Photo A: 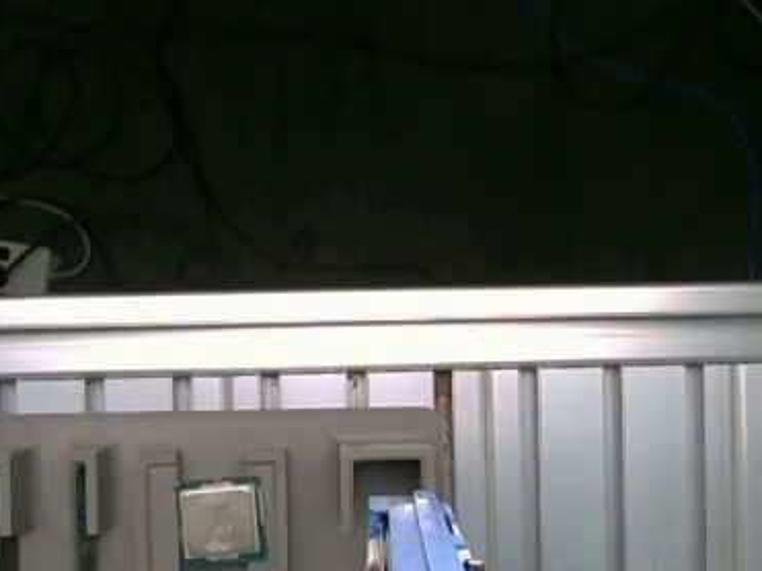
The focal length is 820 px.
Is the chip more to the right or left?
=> left
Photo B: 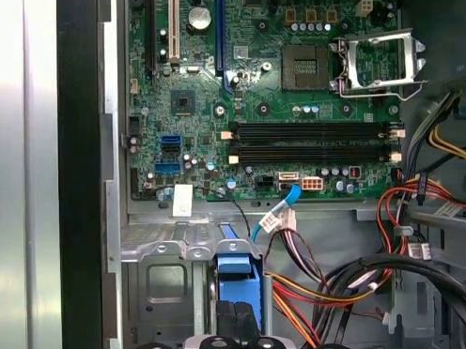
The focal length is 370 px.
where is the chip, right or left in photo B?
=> right
